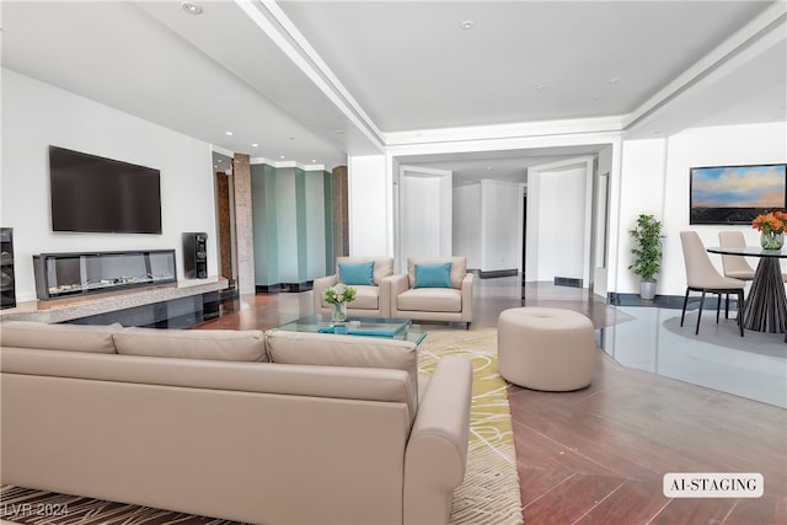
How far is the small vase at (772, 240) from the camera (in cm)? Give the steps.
Opposite edges: (760, 240), (785, 240)
Physical size ≈ 27.4 cm
Size in the image = 785 - 760 = 25 px
Focal length ≈ 390 px
Distance = focal length · physical size / size in the image = 390 · 27.4 / 25 = 427.4 cm
